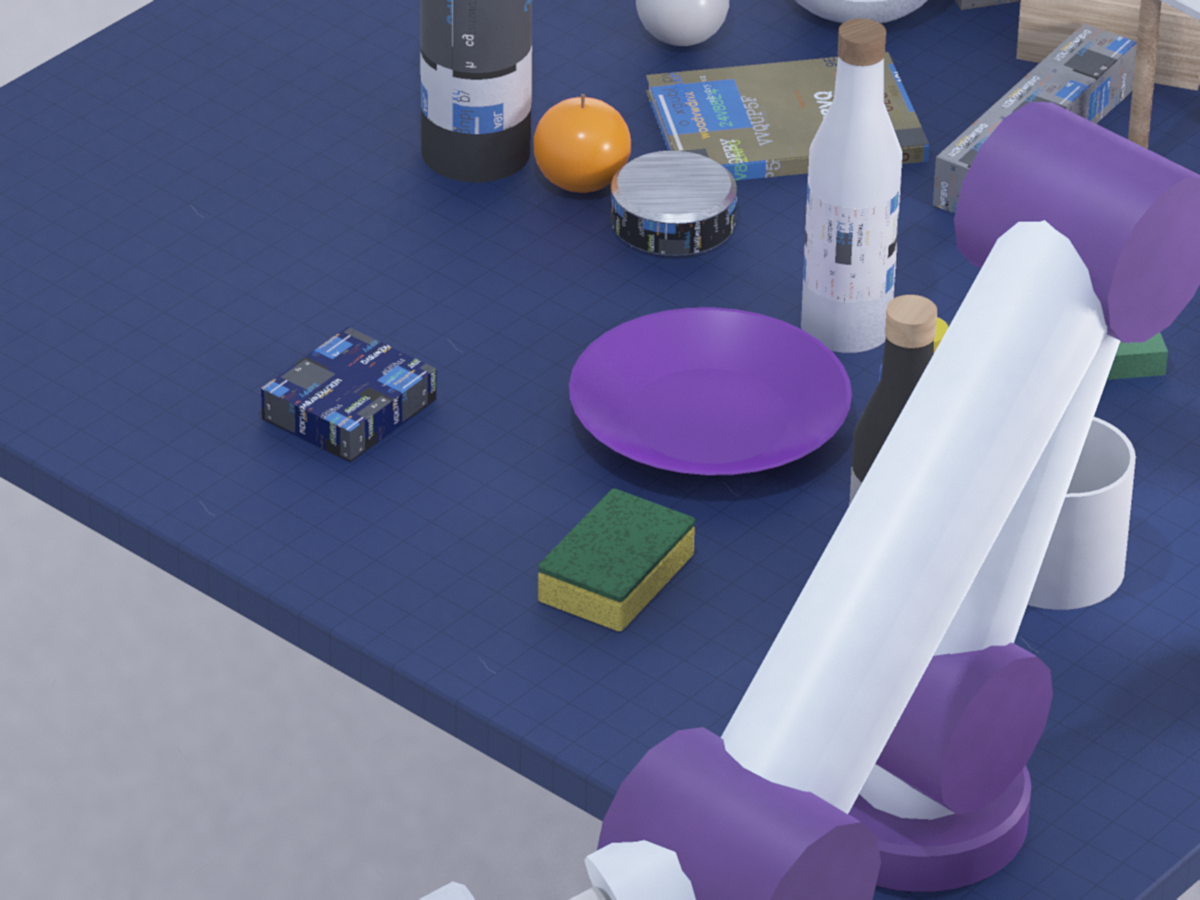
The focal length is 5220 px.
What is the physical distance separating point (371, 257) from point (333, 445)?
222mm

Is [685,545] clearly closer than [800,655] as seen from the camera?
No

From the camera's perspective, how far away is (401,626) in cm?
319.9

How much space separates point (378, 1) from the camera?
3.773m

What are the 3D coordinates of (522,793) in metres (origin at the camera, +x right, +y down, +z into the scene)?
(-0.064, 0.284, 4.308)

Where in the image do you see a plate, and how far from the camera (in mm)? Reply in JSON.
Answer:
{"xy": [710, 391], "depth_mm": 3392}

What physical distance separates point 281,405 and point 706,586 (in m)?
0.313

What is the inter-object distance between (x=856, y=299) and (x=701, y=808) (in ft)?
2.584

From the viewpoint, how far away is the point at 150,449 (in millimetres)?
3339

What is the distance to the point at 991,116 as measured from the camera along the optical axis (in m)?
3.590

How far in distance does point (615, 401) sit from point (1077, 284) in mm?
583

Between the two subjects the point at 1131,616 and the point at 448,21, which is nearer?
the point at 1131,616

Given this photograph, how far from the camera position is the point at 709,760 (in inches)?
106.58

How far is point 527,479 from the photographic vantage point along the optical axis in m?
3.320

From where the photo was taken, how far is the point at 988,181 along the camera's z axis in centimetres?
289.2

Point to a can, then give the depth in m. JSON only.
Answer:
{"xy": [673, 203], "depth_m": 3.510}

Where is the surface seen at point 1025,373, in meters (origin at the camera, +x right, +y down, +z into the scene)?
(0.230, -0.041, 2.824)

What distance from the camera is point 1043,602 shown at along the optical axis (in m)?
3.221

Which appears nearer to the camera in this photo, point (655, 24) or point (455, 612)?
point (455, 612)
